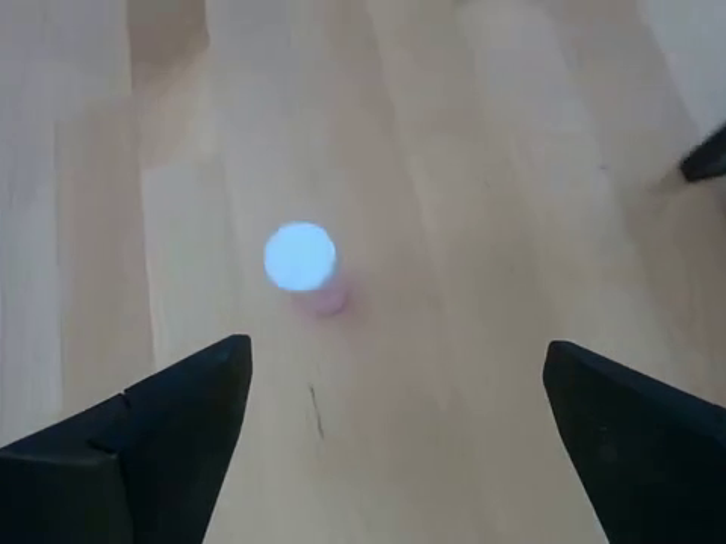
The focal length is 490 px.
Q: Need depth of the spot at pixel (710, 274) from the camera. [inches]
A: The spot at pixel (710, 274) sits about 8.9 in away.
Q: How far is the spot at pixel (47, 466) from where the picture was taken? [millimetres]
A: The spot at pixel (47, 466) sits about 48 mm away.
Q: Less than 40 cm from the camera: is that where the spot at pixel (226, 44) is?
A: yes
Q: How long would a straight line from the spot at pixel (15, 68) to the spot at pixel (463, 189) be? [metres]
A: Straight line: 0.274 m.
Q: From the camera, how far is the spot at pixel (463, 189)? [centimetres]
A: About 24.6 cm from the camera.
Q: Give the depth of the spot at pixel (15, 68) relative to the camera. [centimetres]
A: Around 28.8 cm.
